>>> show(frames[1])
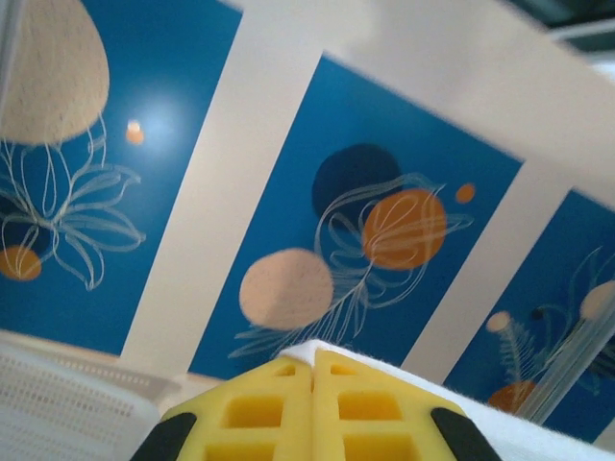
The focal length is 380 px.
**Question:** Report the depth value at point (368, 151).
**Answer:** 61.8 cm.

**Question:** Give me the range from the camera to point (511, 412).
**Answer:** 91.9 cm.

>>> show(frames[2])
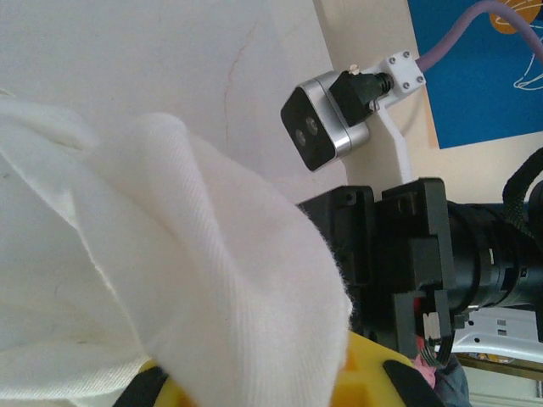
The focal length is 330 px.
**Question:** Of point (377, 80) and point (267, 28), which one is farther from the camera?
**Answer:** Point (267, 28).

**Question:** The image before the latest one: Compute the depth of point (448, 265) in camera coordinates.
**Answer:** 72.7 cm.

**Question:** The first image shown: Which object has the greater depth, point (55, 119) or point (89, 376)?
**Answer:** Point (89, 376).

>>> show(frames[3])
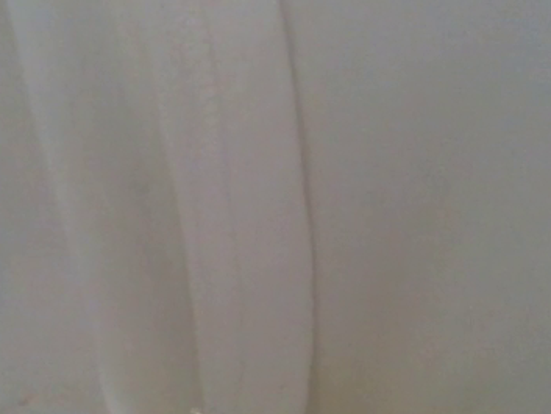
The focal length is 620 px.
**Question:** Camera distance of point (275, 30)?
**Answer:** 10.7 cm.

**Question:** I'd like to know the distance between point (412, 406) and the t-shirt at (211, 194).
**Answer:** 5.6 cm.

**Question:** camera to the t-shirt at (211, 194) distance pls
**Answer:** 10.9 cm.

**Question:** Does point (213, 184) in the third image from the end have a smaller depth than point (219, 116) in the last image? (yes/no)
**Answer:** No.

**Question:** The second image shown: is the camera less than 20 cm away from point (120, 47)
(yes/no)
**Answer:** No.

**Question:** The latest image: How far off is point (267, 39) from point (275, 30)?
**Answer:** 0.2 cm.

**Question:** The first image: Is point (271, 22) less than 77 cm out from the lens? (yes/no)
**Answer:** Yes.

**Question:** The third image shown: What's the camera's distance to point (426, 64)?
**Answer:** 10.9 cm.

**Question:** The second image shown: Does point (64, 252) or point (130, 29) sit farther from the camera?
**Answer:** Point (130, 29).

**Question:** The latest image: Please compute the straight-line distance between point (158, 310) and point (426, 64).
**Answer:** 6.5 cm.

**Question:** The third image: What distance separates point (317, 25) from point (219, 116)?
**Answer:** 2.3 cm.

